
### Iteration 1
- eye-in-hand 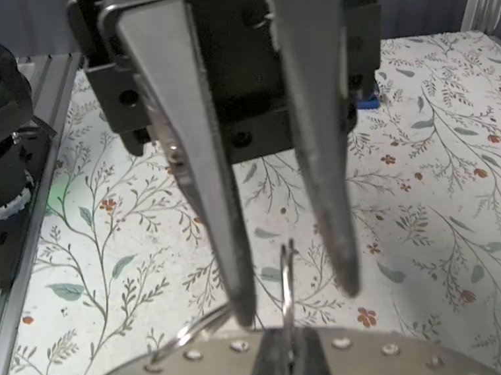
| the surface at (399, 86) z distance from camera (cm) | 62.9 |
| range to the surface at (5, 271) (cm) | 41.9 |

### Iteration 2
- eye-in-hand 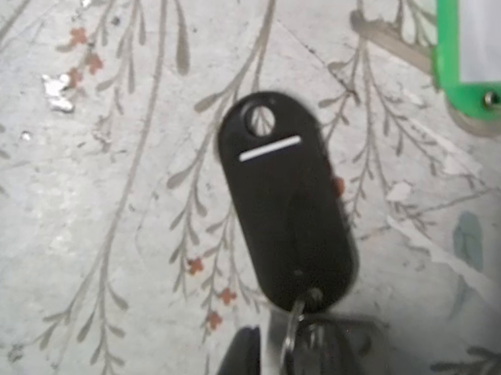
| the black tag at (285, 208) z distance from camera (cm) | 10.1 |
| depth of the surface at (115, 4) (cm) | 9.4 |
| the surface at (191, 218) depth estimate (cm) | 10.6 |
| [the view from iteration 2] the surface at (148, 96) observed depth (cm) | 9.9 |
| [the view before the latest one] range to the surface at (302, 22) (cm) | 11.6 |

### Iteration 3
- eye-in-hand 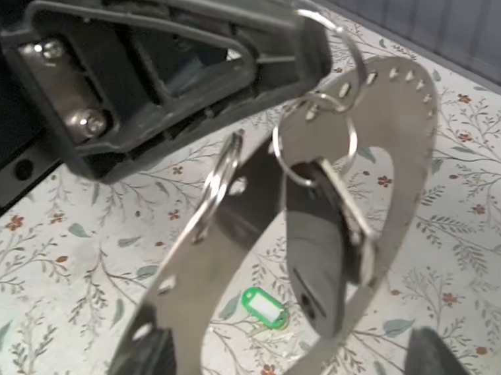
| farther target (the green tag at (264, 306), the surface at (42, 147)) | green tag at (264, 306) |
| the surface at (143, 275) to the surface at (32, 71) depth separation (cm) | 37.8 |
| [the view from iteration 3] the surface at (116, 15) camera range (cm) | 9.6 |
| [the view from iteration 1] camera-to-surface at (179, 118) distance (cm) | 11.0 |
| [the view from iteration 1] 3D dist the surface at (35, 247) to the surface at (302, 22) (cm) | 40.2 |
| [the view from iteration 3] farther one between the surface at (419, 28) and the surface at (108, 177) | surface at (419, 28) |
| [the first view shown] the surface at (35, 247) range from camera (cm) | 44.8 |
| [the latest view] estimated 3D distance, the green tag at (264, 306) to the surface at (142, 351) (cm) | 37.0 |
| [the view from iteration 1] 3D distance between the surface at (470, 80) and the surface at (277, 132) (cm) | 59.3 |
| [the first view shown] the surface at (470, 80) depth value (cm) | 63.8 |
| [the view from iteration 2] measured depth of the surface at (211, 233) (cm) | 10.7 |
